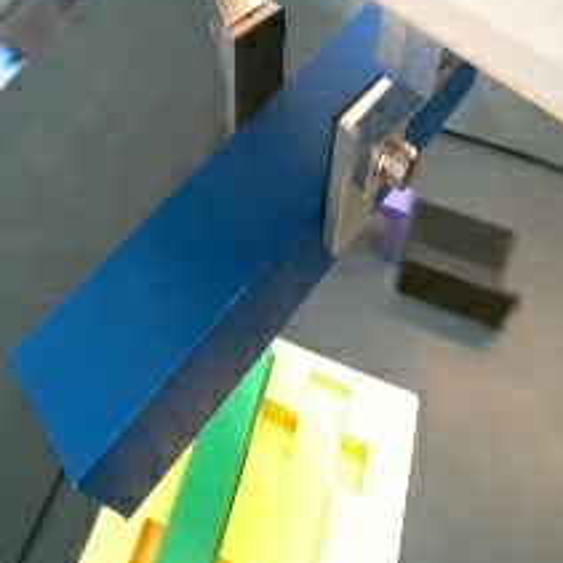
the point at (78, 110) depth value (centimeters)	44.0
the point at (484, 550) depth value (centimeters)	37.9
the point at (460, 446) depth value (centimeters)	41.9
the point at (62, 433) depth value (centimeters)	11.7
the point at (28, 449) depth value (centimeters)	37.0
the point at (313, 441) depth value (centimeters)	37.0
